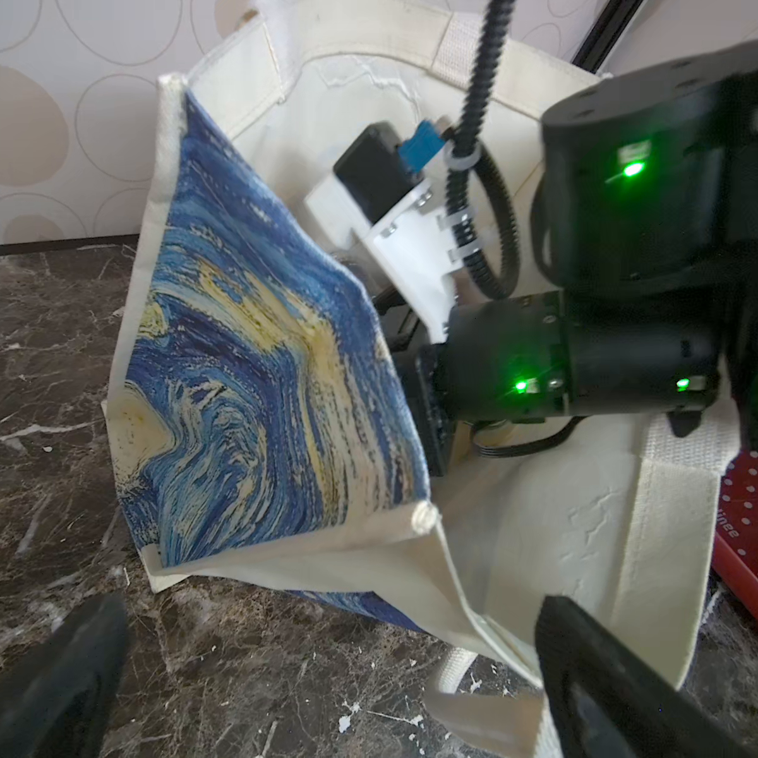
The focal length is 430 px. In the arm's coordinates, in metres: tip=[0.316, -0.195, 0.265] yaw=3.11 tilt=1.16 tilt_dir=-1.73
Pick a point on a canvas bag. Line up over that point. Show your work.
Canvas bag: pixel (334, 56)
Where the gripper would land: (228, 700)
Error right in the image ≈ -0.002 m
Error up in the image ≈ 0.284 m
Image right, in the arm's axes = (cos(yaw), sin(yaw)) = (cos(3.11), sin(3.11)) = (-1.000, 0.032)
Image up, in the arm's axes = (-sin(yaw), cos(yaw)) = (-0.032, -1.000)
Move = error right × image right + error up × image up = -0.002 × (-1.000, 0.032) + 0.284 × (-0.032, -1.000) = (-0.007, -0.284) m
Goal = tip + move = (0.316, -0.195) + (-0.007, -0.284) = (0.309, -0.479) m
Length of the move = √((-0.007)² + (-0.284)²) = 0.284 m
Lined up before the move (within 0.02 m)? 0.284 ≥ 0.02, so no
